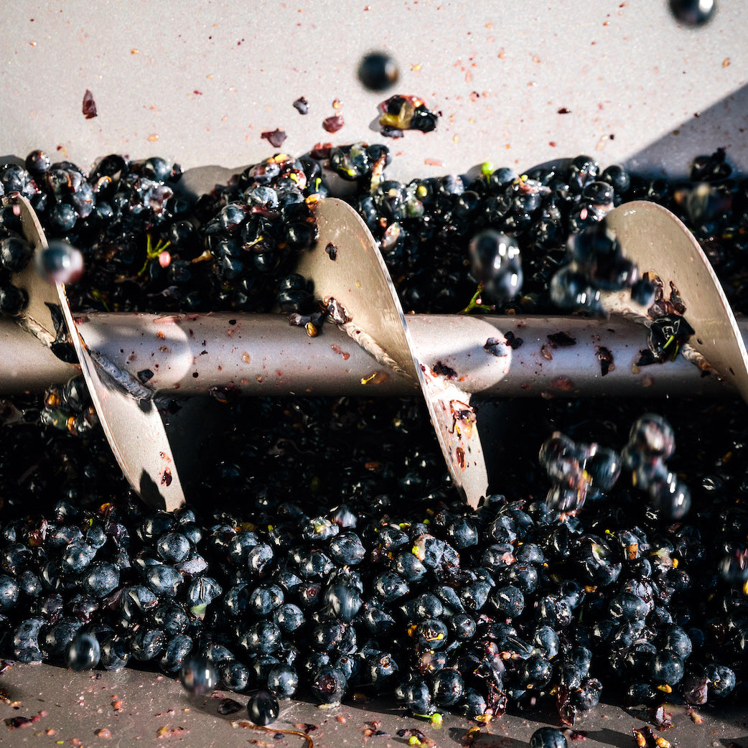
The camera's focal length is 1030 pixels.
How far are pixel (478, 378) and the falling grape at pixel (59, 263) from each other?
A: 8.7 cm
B: 14.5 cm
Answer:
B
If I'm looking through this camera, how far away is the grape cluster at pixel (655, 466)?
A: 66.9 cm
B: 129.3 cm
C: 34.6 cm
D: 249.8 cm
Answer:
C
How far away does the falling grape at pixel (59, 263) sit from the point where this was shot?
A: 34.0 cm
B: 17.6 cm
Answer:
A
How far away from the viewer does pixel (478, 378) sit?
A: 75.2 cm
B: 35.6 cm
Answer:
B
Next, the distance between the grape cluster at pixel (655, 466) and pixel (192, 293).
A: 1.9 cm
B: 18.1 cm
C: 4.0 cm
D: 8.5 cm
Answer:
B
So how far is pixel (236, 235) from pixel (639, 298)?
A: 14.6 cm
B: 32.0 cm
Answer:
A
